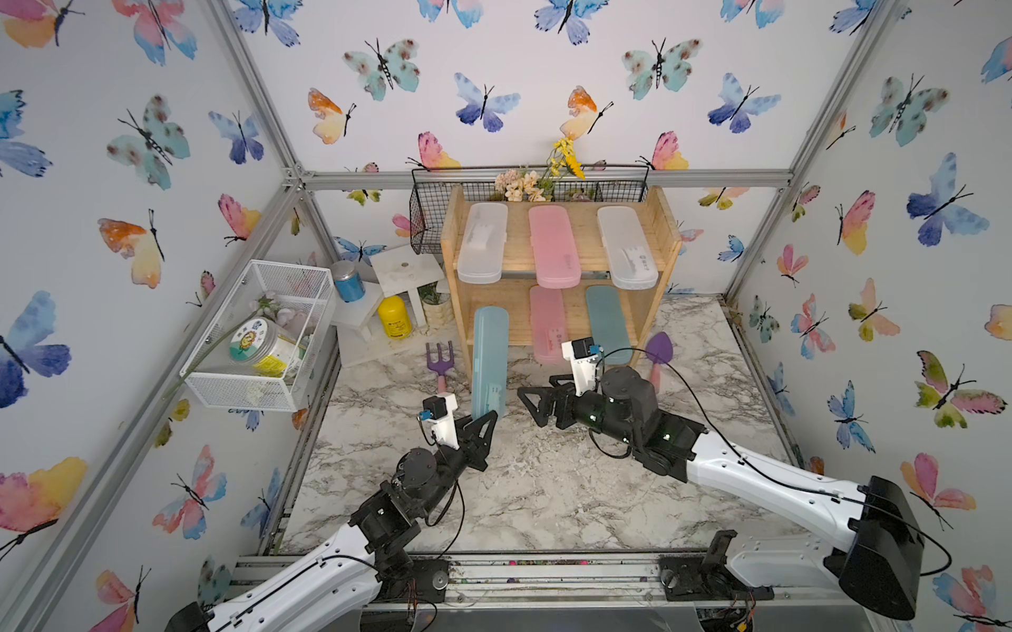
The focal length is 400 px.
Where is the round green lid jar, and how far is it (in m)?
(258, 341), 0.639 m
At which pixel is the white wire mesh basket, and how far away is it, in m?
(265, 351), 0.637 m
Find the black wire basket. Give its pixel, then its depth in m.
(429, 189), 0.954 m
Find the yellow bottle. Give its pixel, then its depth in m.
(397, 324), 1.060 m
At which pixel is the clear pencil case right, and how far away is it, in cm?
(630, 259), 67.1 cm
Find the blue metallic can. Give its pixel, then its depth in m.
(348, 283), 0.974 m
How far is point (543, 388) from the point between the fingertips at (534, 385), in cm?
9.7
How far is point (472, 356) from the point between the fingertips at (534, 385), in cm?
12.6
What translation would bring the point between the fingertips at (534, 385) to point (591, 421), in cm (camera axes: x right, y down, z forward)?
8.6, 4.4, -9.7
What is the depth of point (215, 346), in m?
0.643
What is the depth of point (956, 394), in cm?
60.7
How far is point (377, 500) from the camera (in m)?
0.611
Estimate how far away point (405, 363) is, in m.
1.083
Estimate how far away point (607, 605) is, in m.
0.734
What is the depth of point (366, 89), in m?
0.828
